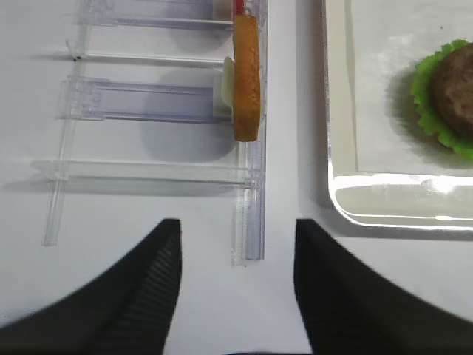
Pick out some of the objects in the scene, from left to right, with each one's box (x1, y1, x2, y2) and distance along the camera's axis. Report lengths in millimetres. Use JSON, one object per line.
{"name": "orange rectangular block", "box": [234, 15, 261, 142], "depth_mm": 249}
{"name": "white tray", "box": [325, 0, 473, 230], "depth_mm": 328}
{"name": "green lettuce leaf", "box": [410, 40, 473, 160], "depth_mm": 322}
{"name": "brown burger patty", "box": [432, 44, 473, 139], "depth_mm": 307}

